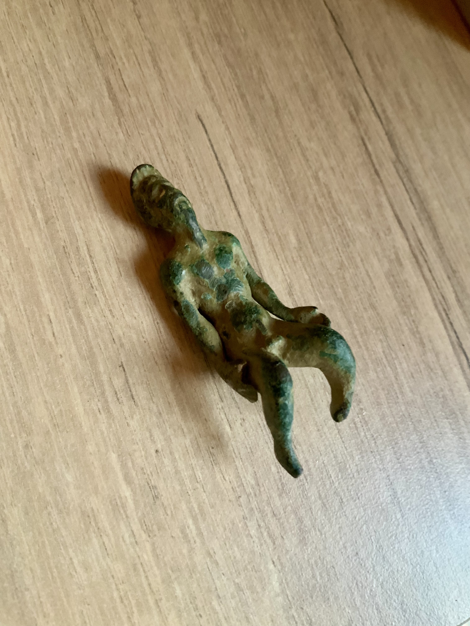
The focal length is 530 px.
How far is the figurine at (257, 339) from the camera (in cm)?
14.0
